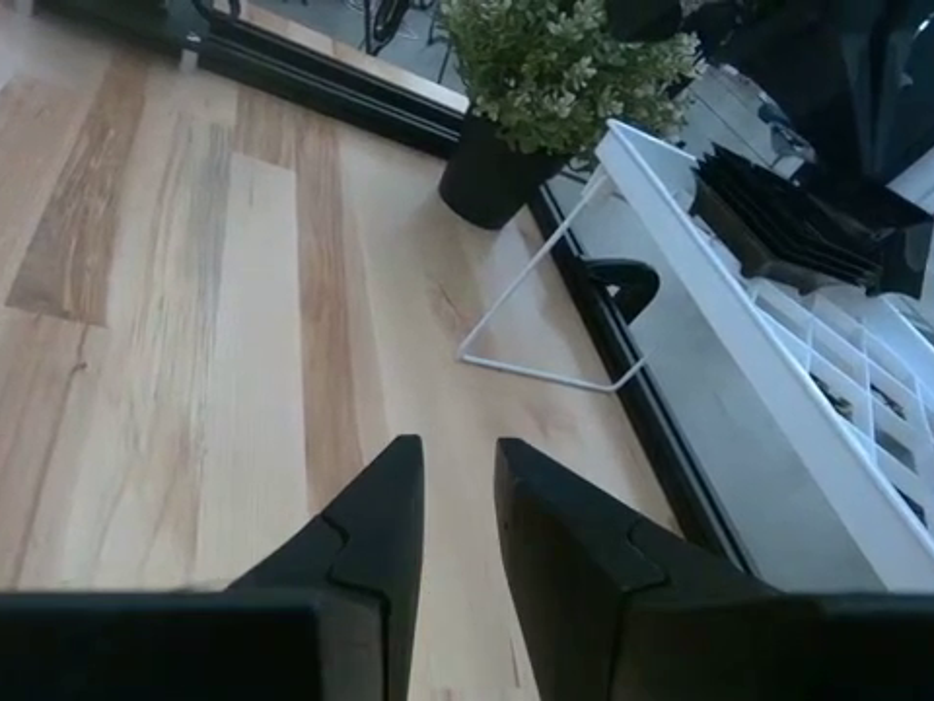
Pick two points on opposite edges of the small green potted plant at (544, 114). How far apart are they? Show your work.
Real size ~ 13.5 cm
Edges: (469, 114), (682, 114)
Apparent size = 682 - 469 = 213 px
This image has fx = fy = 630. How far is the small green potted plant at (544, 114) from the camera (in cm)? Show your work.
Depth = focal length * real size / apparent size = 630 * 13.5 / 213 = 39.9 cm
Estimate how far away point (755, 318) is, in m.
0.201
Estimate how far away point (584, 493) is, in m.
0.082
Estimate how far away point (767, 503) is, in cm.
36.6
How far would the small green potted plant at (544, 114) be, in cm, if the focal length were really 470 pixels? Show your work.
Depth = focal length * real size / apparent size = 470 * 13.5 / 213 = 29.8 cm
